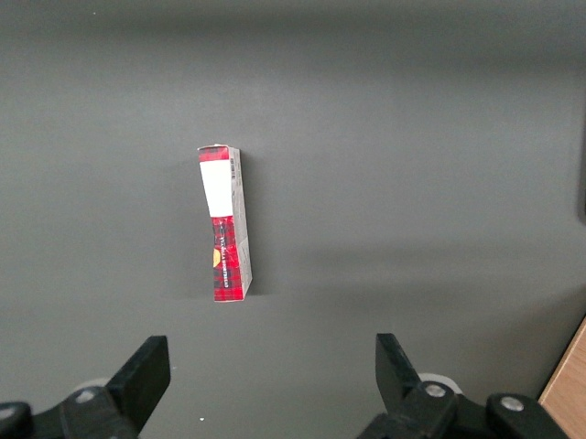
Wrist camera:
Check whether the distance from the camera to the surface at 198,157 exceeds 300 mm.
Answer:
yes
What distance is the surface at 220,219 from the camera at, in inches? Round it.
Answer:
19
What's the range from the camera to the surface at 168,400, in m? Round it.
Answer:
0.63
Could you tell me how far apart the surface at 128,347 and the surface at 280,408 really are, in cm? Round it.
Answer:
28
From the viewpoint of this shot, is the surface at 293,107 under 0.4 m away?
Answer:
no
